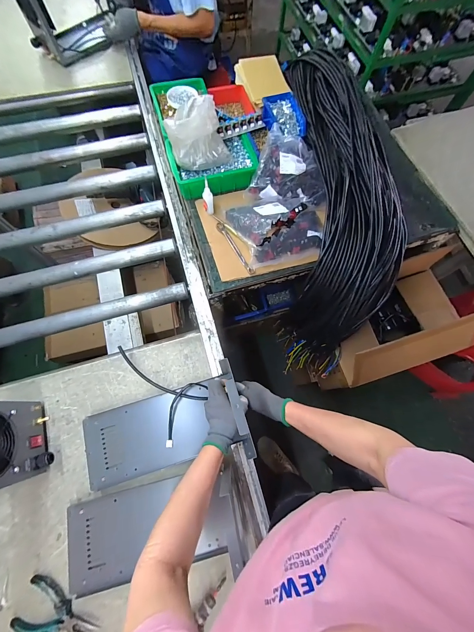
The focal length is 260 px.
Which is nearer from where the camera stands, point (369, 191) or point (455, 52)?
point (369, 191)

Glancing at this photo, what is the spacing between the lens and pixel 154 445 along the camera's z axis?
0.581 metres

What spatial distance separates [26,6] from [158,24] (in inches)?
17.38

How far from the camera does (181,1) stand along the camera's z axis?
985 millimetres

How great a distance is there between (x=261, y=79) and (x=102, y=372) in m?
1.116

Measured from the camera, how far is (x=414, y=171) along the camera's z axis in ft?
2.957

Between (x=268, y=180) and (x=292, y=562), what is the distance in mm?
820

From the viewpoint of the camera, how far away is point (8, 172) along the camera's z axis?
911 millimetres

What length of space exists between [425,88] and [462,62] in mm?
195

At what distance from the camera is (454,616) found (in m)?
0.154

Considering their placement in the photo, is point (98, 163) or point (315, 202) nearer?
point (315, 202)

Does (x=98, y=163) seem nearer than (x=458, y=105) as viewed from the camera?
Yes

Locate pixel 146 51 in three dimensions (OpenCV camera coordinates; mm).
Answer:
(-411, -1203, 1187)

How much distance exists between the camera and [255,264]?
69.8 centimetres

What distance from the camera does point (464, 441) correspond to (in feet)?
4.071

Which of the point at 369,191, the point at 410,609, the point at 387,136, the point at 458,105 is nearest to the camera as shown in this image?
the point at 410,609

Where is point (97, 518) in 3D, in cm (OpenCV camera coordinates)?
(-29.4, 42.6, 54.9)

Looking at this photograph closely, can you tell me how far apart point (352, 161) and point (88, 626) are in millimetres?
1273

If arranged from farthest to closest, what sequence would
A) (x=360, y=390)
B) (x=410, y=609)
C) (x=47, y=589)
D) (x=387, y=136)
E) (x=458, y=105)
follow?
(x=458, y=105)
(x=360, y=390)
(x=387, y=136)
(x=47, y=589)
(x=410, y=609)

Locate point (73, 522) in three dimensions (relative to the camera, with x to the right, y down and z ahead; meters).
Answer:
(-0.340, 0.428, 0.540)

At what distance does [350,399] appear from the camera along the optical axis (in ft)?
3.910

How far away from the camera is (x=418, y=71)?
48.43 inches

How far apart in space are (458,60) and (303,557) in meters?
2.054
